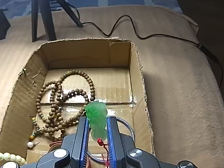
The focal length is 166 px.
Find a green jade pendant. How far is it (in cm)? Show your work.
Location: (97, 119)
Edge pixels: (94, 101), (101, 139)
Size in pixels = √((101 - 94)² + (139 - 101)²) = 39 px
Real size ≈ 3.4 cm
Distance = focal length × real size / size in pixels = 166 × 3.4 / 39 = 14.5 cm
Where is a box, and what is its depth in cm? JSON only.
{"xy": [12, 99], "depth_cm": 20.8}
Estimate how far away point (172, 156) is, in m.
0.193
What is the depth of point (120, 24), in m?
0.388
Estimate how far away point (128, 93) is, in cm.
25.8
